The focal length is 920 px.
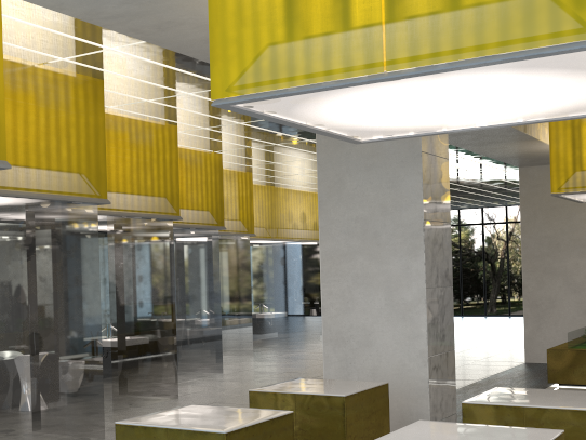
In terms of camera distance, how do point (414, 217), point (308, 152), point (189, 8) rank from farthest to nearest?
point (308, 152) > point (414, 217) > point (189, 8)

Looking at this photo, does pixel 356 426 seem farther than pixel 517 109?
Yes

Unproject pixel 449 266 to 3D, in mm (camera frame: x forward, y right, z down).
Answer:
(15406, 2348, 750)

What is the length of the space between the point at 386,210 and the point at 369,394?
3390mm

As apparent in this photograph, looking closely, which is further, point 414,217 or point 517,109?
point 414,217

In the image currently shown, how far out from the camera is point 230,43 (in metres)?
8.18

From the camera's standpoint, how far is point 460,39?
24.2ft

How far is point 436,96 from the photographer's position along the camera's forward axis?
869 cm

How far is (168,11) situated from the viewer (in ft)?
31.5

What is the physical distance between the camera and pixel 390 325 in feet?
47.5

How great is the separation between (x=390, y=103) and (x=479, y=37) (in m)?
1.62

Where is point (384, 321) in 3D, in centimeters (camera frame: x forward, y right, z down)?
(1453, 131, 154)

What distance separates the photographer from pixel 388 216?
574 inches

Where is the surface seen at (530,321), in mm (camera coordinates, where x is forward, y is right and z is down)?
(27367, 6270, 2834)

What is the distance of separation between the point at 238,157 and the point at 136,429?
17.4m

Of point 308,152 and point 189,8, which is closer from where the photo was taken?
point 189,8

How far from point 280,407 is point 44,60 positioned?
6.07 metres

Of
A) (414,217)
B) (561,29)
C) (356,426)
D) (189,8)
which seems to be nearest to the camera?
(561,29)

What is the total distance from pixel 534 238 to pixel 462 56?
20775 millimetres

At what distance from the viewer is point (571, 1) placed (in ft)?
23.3

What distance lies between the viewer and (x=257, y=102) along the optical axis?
328 inches

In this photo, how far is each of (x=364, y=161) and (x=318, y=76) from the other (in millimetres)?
6982

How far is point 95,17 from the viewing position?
9.58 m
